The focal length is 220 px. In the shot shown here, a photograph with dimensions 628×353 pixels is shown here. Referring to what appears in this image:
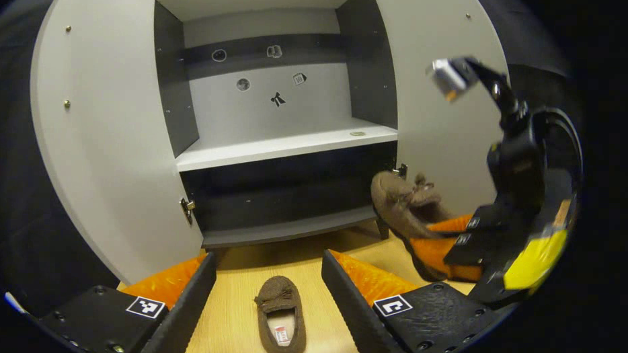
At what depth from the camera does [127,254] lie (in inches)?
5.69

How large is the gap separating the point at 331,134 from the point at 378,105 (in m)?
0.16

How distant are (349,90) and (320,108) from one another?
116 millimetres

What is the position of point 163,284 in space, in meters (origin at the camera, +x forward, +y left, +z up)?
(0.083, 0.078, -0.071)

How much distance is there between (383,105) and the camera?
46.2 cm

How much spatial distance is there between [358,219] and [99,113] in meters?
0.48

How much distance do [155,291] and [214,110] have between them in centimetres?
57.2

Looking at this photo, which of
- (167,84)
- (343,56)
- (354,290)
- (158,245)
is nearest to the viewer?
(354,290)

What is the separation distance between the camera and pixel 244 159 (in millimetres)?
339

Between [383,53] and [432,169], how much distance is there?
28.9 centimetres

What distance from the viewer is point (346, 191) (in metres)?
0.57

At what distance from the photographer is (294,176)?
66.5cm

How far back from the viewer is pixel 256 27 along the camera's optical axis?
467 mm

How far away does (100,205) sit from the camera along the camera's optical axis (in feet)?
0.39

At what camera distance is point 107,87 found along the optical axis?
0.418ft

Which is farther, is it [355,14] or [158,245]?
[355,14]

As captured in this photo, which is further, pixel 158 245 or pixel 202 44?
pixel 202 44

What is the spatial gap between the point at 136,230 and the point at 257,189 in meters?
0.42

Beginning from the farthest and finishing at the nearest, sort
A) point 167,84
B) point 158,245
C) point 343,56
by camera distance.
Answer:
point 343,56
point 167,84
point 158,245

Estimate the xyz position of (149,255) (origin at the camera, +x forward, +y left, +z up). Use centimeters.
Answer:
(18.8, 19.2, -11.5)

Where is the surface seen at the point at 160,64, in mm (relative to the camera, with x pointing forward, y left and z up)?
(275, 281, 243)

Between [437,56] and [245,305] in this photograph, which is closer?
[437,56]

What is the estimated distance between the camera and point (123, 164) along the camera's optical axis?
0.546 feet
